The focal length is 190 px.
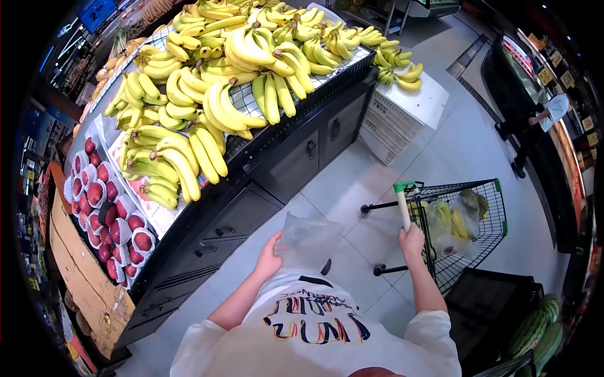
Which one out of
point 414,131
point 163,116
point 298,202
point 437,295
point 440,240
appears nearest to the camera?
point 437,295

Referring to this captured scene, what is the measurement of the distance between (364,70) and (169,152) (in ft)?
2.875

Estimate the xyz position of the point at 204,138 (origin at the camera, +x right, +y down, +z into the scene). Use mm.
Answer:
(-343, -164, 528)

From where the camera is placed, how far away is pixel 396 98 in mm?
910

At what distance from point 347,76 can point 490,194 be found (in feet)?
3.797

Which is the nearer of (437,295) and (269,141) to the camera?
(437,295)

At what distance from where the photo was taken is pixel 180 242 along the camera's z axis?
2.138 ft

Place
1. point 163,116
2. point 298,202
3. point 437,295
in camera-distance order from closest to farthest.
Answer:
point 437,295, point 163,116, point 298,202

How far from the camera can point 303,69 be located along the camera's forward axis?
59.5cm

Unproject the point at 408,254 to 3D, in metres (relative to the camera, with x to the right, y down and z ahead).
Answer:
(0.277, 0.188, 0.492)

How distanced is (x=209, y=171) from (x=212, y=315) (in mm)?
412

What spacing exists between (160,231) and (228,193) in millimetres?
331

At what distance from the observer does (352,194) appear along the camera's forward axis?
1568mm

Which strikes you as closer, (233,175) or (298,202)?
(233,175)

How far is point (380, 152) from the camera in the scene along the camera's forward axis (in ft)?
4.907

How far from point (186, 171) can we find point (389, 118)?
1.144 m

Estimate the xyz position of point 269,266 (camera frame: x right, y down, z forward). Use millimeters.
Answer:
(-113, 199, 467)

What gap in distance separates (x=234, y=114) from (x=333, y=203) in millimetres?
1147

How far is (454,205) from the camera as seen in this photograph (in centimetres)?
95.3

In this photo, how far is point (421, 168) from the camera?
5.577 feet

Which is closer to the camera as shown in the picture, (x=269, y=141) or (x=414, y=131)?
(x=269, y=141)

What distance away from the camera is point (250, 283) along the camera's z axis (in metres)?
0.424

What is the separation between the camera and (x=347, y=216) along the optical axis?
1482 millimetres
